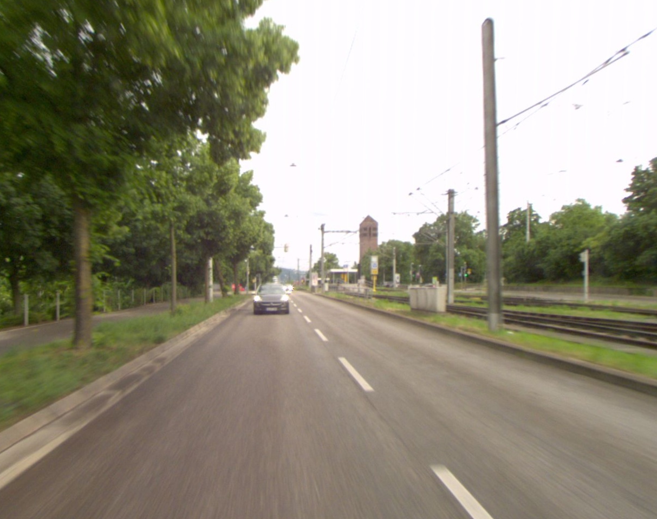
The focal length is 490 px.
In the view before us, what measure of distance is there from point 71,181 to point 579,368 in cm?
938

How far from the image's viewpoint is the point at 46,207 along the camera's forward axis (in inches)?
625

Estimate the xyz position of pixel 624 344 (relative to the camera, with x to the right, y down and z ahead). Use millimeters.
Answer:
(6606, 1955, 12009)

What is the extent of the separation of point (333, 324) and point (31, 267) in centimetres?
1112

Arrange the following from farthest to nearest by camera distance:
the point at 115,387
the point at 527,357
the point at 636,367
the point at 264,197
the point at 264,197 → the point at 527,357 → the point at 636,367 → the point at 115,387

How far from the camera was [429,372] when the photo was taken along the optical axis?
8.82m

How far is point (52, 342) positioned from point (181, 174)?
8479mm

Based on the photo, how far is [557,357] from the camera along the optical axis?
30.6ft

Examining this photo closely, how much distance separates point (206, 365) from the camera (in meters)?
9.67

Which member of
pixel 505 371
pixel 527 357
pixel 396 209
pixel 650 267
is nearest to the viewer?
pixel 505 371

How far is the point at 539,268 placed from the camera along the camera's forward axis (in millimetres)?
60408

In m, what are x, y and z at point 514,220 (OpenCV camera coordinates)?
(27.13, -5.57, 78.30)

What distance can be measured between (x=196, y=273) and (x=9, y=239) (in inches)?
1349

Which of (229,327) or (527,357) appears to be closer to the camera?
(527,357)

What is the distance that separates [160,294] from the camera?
34.2 metres

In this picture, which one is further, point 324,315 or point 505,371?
point 324,315

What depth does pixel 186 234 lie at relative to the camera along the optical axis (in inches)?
1006

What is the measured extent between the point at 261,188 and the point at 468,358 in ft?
98.9

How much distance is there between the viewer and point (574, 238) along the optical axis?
52.5m

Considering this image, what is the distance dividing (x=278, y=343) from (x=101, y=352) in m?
4.93

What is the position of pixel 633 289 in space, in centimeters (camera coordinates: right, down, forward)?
(2393, 249, 4262)

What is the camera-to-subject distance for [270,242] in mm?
47113
